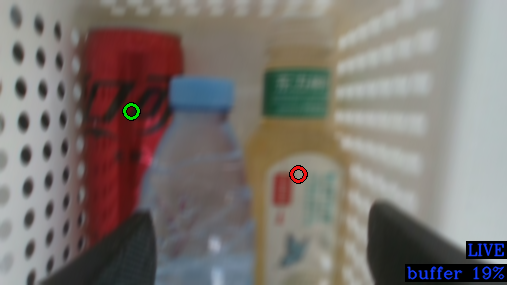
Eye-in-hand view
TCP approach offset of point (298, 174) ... 7.8cm
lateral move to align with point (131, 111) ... left: 7.5cm
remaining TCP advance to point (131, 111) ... 10.3cm
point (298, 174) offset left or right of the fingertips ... right: 2.1cm
